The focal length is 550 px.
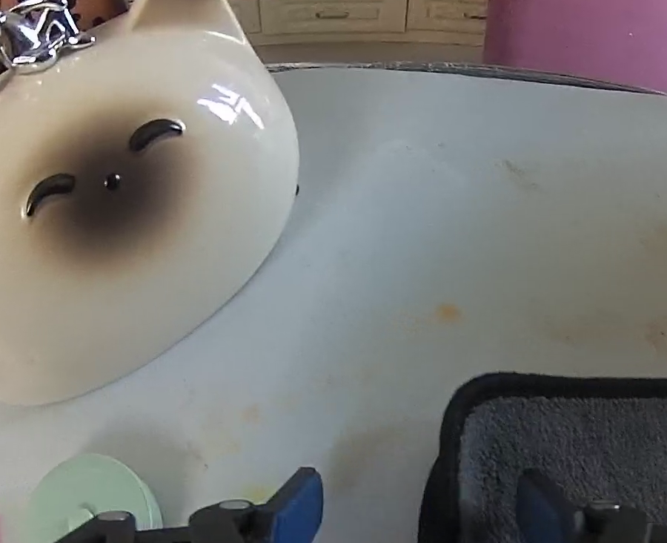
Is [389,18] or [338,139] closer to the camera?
[338,139]

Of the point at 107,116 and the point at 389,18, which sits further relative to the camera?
the point at 389,18

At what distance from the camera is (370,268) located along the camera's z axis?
22.0cm

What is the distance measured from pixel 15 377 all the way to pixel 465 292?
171 mm

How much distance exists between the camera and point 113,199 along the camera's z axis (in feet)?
0.492

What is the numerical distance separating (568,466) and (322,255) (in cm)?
12.5

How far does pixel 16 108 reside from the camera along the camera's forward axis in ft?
0.453

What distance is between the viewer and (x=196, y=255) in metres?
0.182

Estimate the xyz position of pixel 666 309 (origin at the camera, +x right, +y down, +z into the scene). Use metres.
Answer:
(0.138, 0.013, 0.200)

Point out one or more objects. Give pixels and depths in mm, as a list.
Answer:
- cat bowl (81,227): 147 mm
- table (496,227): 232 mm

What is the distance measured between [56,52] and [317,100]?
0.170 meters

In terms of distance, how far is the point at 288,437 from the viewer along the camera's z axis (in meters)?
0.177

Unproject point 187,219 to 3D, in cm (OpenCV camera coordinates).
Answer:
(-4.6, -1.7, 17.1)

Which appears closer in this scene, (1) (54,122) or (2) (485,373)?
(1) (54,122)

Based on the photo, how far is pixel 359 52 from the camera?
1.691m

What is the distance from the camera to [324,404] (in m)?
0.184

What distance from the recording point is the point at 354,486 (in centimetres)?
16.5

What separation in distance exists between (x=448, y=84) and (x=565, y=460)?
225mm
